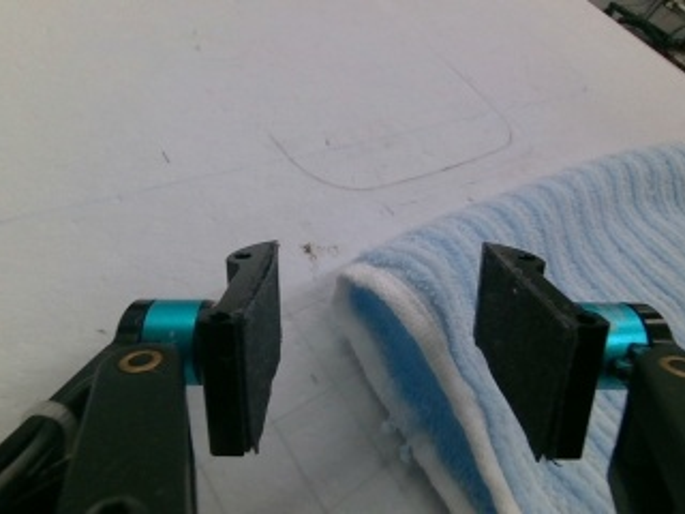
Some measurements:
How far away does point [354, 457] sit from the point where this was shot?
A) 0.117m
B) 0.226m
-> A
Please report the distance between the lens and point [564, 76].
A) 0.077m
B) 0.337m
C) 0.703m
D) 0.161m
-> B
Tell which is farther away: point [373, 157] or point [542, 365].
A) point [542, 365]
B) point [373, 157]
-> B
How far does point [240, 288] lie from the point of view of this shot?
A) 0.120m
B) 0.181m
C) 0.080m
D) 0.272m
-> C
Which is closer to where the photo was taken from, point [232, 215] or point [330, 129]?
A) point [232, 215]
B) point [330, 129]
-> A
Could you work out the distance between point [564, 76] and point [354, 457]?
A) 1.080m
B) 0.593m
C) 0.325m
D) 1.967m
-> C
